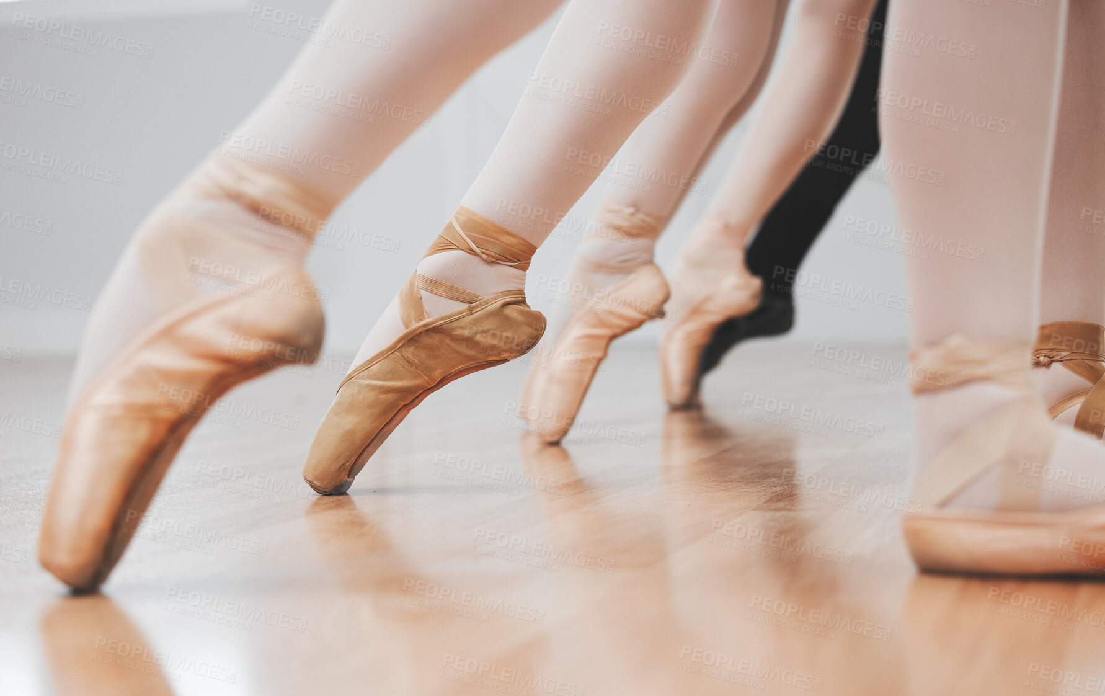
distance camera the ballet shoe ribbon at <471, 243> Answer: 0.947m
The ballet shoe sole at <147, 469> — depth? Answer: 0.746m
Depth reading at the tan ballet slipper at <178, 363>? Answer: 0.753m
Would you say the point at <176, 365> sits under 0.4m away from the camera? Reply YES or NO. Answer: NO
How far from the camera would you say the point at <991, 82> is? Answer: 0.814m
